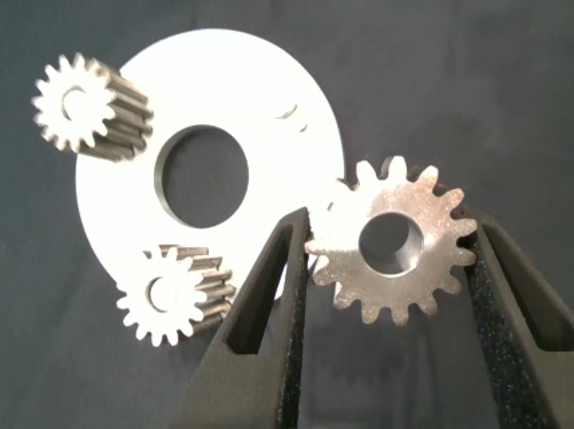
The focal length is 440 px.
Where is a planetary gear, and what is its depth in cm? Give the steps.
Pixel: (174, 288)
Edge pixels: (124, 319), (219, 264)
Apparent span = √((219 - 124)² + (319 - 264)²) = 110 px
Physical span ≈ 4.6 cm
Depth = focal length · physical span / apparent span = 440 · 4.6 / 110 = 18.4 cm
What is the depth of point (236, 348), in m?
0.08
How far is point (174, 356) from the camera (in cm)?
21.7
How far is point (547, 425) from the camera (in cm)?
6.7
